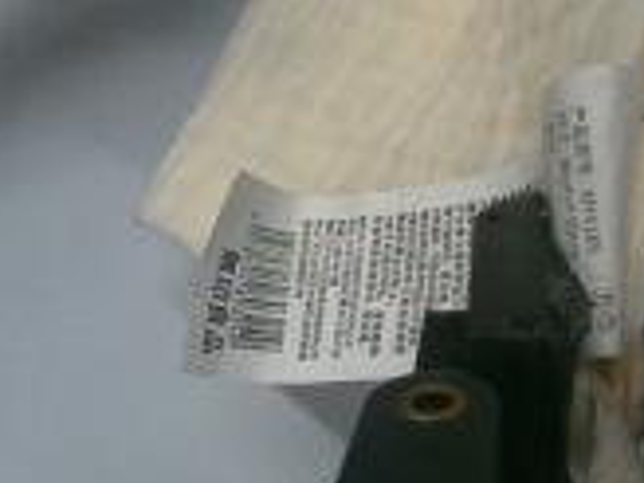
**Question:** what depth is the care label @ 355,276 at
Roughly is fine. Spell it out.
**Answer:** Fourteen centimetres

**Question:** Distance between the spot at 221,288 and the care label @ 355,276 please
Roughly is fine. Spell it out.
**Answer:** Two centimetres

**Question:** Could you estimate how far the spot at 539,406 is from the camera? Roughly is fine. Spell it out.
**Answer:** Eight centimetres

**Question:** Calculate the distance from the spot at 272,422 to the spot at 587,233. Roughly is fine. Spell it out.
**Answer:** Eleven centimetres

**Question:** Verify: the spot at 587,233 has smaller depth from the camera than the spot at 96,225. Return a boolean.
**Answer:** True

